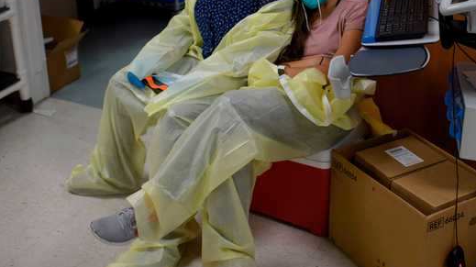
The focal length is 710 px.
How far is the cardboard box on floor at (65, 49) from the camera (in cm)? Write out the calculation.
Endpoints: (45, 15), (54, 92)
Physical size ~ 38.5 cm
Size in the image = sqrt((54 - 45)**2 + (92 - 15)**2) = 78 px
Distance from the camera = focal length * physical size / size in the image = 710 * 38.5 / 78 = 350.4 cm
